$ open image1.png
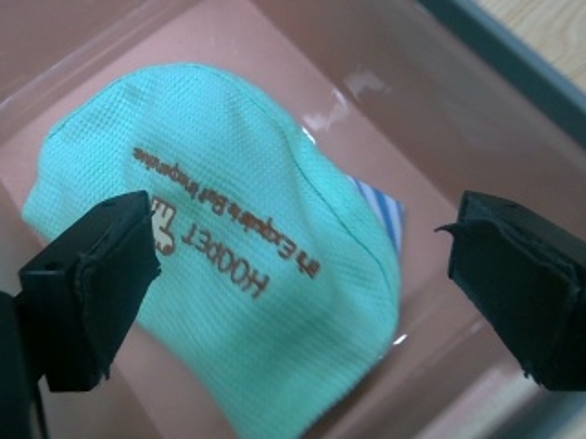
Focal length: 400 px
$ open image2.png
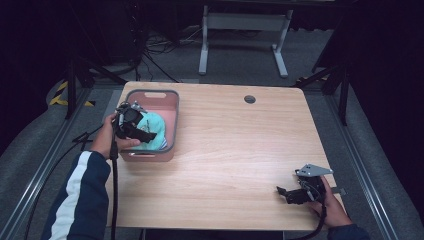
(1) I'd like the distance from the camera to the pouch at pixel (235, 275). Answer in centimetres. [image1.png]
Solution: 14.8 cm
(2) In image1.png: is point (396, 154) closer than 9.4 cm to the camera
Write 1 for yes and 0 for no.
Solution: 0
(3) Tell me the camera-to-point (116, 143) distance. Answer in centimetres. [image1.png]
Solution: 17.6 cm
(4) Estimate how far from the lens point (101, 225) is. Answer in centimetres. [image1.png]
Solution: 8.2 cm
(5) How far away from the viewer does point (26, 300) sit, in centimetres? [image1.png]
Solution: 6.7 cm
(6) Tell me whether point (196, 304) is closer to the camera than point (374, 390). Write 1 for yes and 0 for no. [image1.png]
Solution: 1
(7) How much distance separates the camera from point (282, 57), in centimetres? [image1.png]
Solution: 22.2 cm
